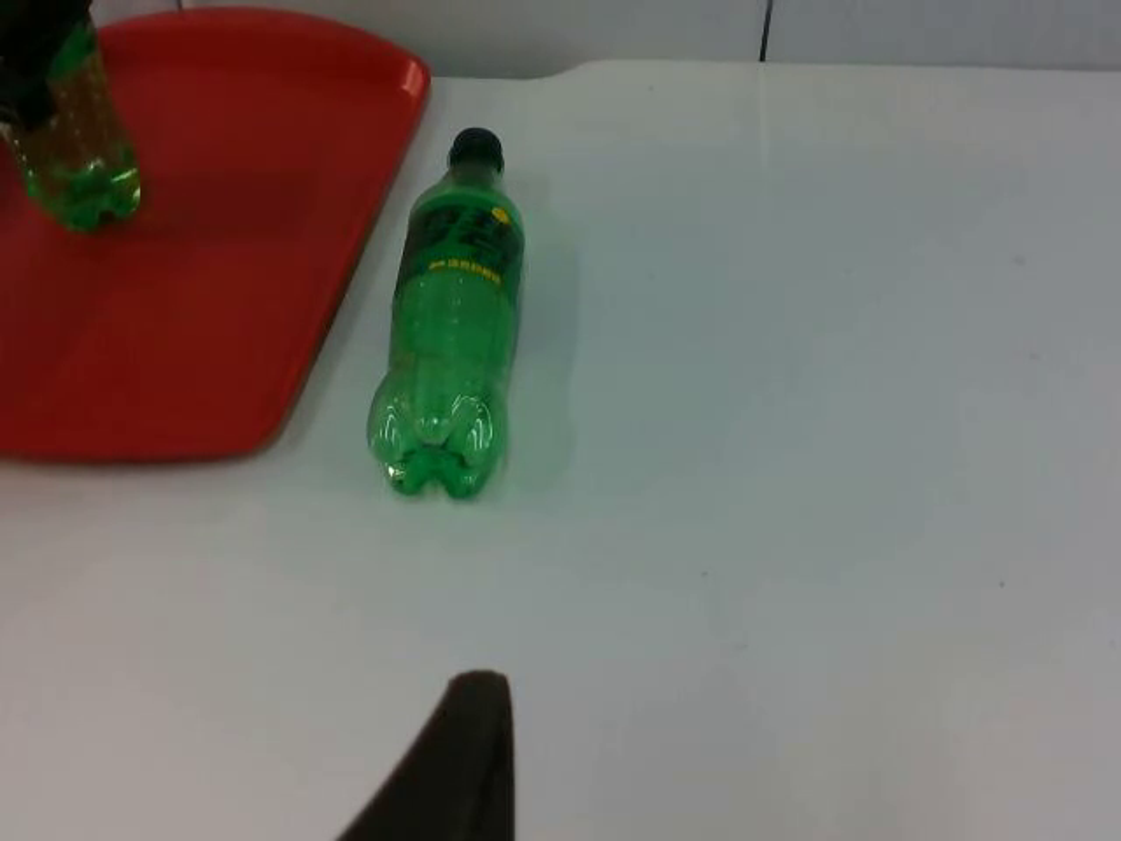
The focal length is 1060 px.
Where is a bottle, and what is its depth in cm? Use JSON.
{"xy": [438, 412], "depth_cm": 46.2}
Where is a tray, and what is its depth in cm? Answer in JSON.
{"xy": [162, 337], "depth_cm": 55.5}
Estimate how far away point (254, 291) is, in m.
0.577
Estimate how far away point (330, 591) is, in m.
0.458
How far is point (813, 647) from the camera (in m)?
0.438
